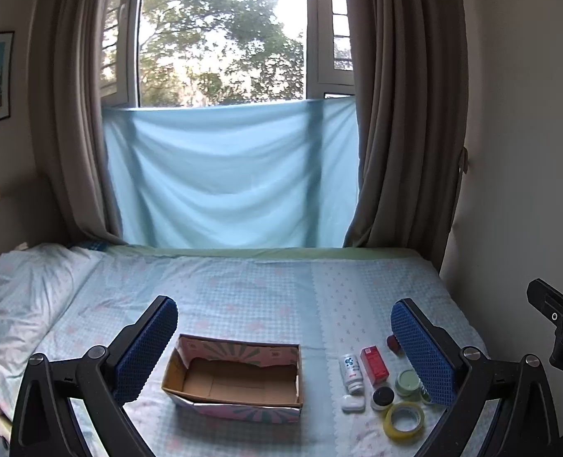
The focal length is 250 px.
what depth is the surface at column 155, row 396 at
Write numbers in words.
Four hundred ninety-eight millimetres
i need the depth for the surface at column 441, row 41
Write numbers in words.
Six hundred sixty-two millimetres
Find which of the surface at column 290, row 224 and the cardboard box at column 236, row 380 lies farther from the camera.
The surface at column 290, row 224
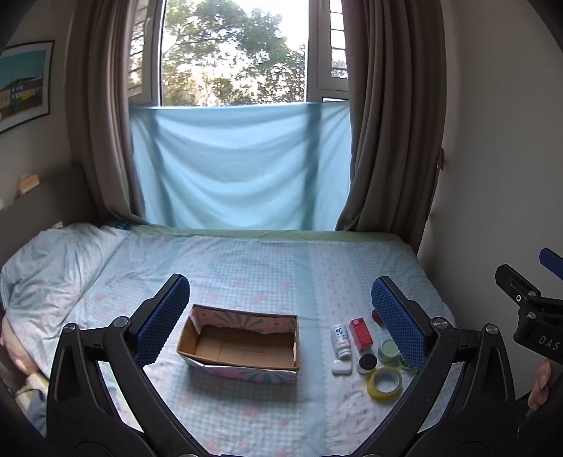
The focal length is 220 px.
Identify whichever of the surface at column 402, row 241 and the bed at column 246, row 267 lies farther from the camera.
The surface at column 402, row 241
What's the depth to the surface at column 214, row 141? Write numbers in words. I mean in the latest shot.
One thousand seventy-eight millimetres
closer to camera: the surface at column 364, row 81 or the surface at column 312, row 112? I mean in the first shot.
The surface at column 364, row 81
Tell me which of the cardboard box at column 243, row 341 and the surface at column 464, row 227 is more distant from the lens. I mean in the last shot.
The surface at column 464, row 227
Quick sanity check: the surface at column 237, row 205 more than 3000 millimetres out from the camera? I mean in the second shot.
No
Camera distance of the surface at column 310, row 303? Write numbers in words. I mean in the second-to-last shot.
Eight hundred sixteen millimetres
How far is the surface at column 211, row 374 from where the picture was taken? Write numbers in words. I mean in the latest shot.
Four hundred sixty-five millimetres
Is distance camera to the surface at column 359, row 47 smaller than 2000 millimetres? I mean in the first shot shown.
Yes
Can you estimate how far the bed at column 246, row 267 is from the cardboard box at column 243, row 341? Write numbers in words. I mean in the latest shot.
Three hundred thirty-five millimetres
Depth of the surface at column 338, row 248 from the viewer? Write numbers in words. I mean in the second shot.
Nine hundred fifty millimetres
